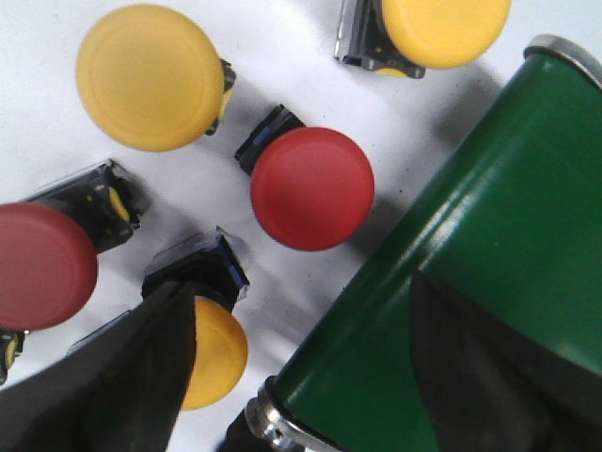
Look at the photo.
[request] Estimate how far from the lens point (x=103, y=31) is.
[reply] roughly 12 centimeters
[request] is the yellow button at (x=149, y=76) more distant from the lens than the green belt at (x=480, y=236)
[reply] no
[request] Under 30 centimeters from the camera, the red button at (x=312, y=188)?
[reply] yes
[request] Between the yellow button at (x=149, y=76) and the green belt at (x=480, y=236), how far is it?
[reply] roughly 12 centimeters
